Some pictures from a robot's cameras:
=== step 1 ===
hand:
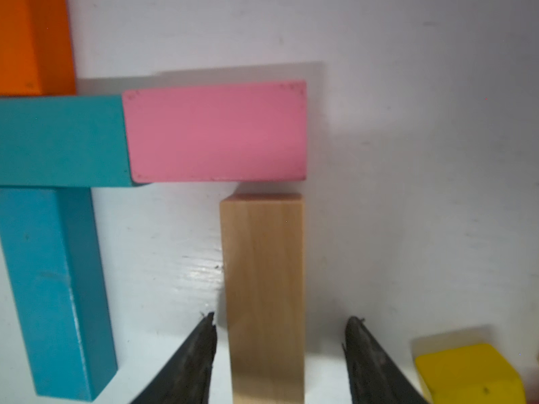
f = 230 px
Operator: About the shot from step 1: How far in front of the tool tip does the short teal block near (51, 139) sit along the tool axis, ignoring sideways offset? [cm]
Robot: ~1.7 cm.
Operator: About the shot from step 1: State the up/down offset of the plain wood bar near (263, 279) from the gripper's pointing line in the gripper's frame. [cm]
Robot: 2.7 cm up.
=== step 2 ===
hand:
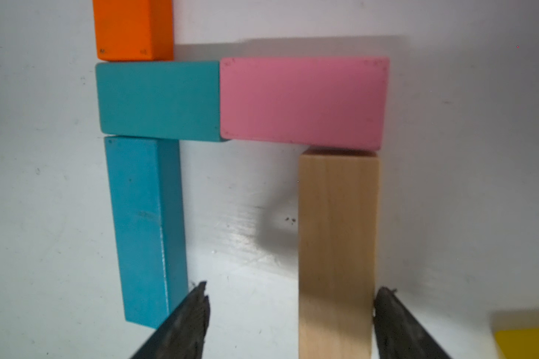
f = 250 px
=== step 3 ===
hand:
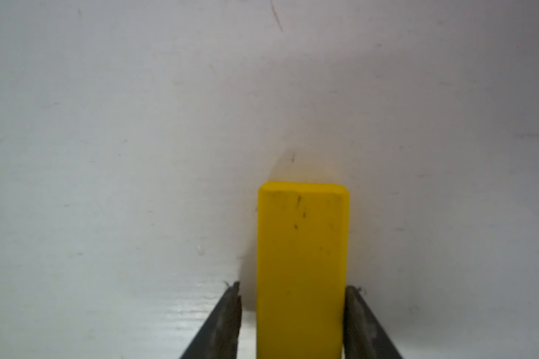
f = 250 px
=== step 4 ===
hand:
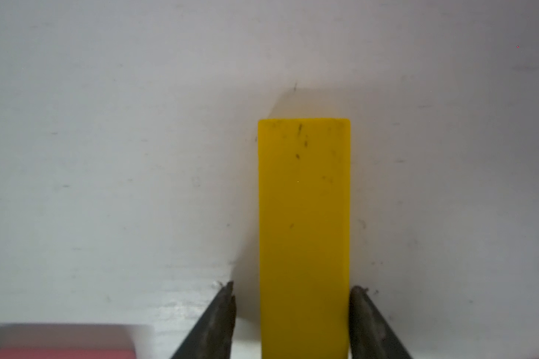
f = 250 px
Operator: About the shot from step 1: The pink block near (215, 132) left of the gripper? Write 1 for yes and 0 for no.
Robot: 1
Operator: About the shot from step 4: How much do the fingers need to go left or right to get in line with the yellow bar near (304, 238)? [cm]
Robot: 0.2 cm right.
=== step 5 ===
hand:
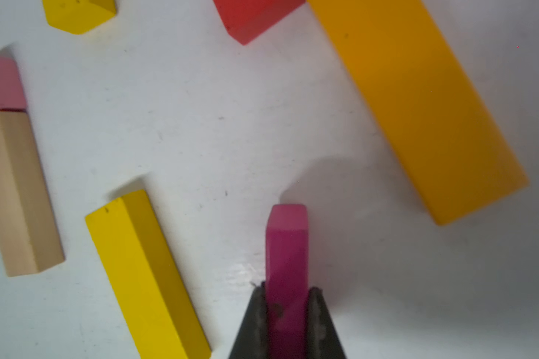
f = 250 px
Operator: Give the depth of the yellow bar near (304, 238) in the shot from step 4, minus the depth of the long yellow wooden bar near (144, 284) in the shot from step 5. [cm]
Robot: -4.0 cm.
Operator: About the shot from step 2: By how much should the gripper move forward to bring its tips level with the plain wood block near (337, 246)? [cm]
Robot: ~0.7 cm.
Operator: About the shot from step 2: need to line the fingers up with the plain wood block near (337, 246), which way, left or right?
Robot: Right.
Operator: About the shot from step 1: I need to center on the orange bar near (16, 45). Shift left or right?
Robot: Left.
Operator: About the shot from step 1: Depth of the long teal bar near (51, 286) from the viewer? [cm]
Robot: ~9.2 cm.
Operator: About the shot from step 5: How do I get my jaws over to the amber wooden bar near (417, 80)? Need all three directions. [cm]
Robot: 3.8 cm right / 7.3 cm up / 2.2 cm forward.
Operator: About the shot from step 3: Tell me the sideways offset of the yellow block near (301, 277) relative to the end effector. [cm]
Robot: 0.1 cm right.
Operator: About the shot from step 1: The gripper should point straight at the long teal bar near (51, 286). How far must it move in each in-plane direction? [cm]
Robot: 9.5 cm left / 1.8 cm up.
